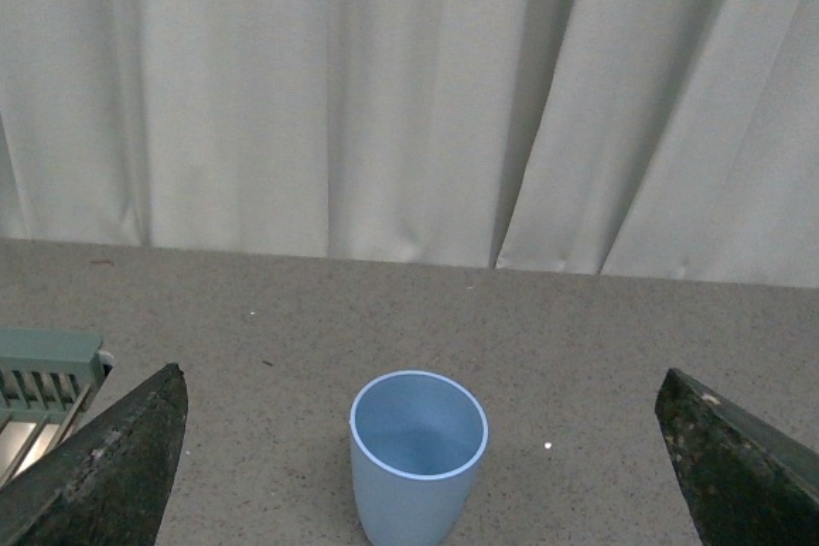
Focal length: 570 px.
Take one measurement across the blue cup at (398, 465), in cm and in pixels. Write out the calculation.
True span ≈ 7.1 cm
Endpoints: (352, 465), (477, 465)
Span in pixels = 477 - 352 = 125 px
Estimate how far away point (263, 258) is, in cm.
66.4
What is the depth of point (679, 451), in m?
0.092
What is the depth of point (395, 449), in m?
0.388
